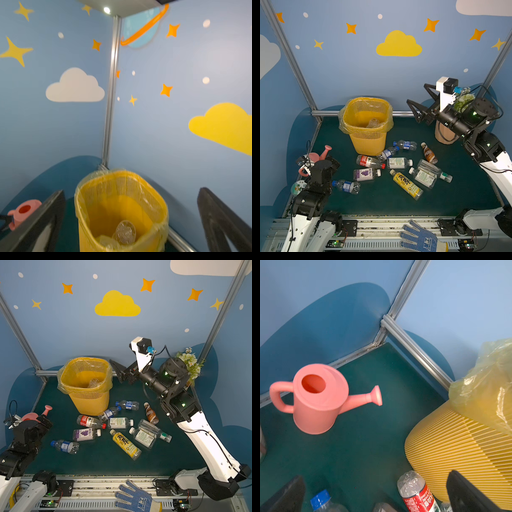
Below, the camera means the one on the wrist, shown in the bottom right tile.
Horizontally, the blue-capped bottle located at 320,501 is offset from the gripper to the left.
For the jaws to reach the red-labelled bottle located at 415,493, they need to travel 9 cm to the right, 20 cm down and 11 cm forward.
The fingertips would draw level with the blue-capped bottle located at 320,501 after a forward move of 8 cm.
The gripper's vertical error to the blue-capped bottle located at 320,501, expressed in its own frame, is 16 cm down.
I need to move sideways to line up with the pink watering can located at 316,400, and the move is 9 cm to the left.
